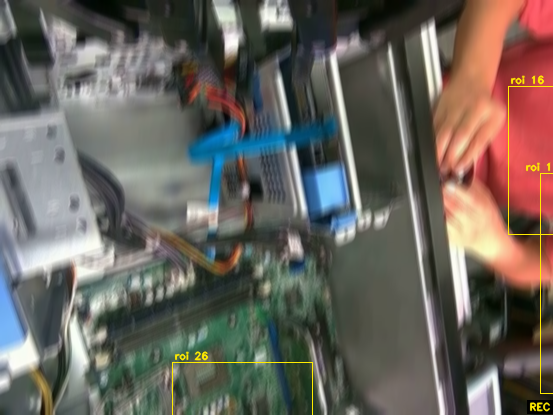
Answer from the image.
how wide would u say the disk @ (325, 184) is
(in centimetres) Around 2.8 centimetres
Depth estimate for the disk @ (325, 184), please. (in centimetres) Around 21.5 centimetres
